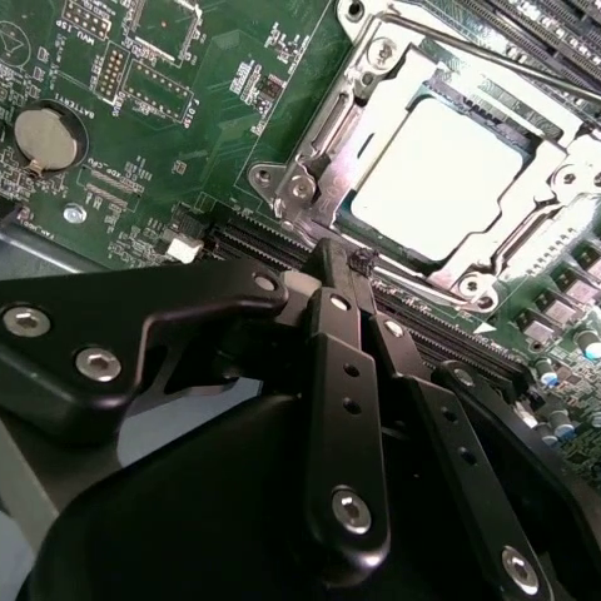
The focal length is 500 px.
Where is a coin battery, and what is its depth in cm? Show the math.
Pixel: (48, 135)
Edge pixels: (19, 152), (79, 121)
Size in pixels = sqrt((79 - 19)**2 + (152 - 121)**2) = 68 px
Physical size ~ 2.3 cm
Depth = focal length * physical size / size in pixels = 500 * 2.3 / 68 = 16.9 cm
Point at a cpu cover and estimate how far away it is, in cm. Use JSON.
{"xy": [552, 175], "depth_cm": 15.2}
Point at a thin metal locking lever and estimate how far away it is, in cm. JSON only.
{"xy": [527, 69], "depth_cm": 14.0}
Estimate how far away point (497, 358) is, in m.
0.197
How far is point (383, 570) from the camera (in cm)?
6.6
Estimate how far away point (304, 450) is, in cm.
7.1
